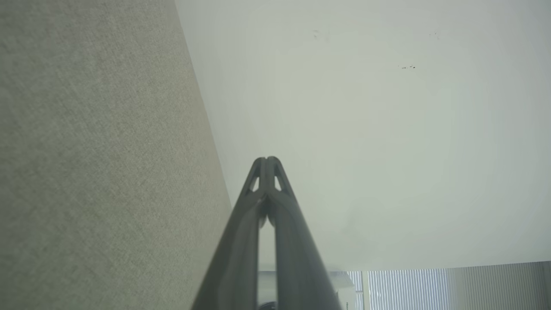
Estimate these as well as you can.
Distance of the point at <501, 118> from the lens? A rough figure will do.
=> About 24 inches
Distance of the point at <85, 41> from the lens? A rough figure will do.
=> About 6 inches
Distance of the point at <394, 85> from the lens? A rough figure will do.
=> About 23 inches
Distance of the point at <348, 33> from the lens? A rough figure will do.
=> About 21 inches
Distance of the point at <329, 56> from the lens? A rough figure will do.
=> About 22 inches
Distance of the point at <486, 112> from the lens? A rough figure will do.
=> About 24 inches
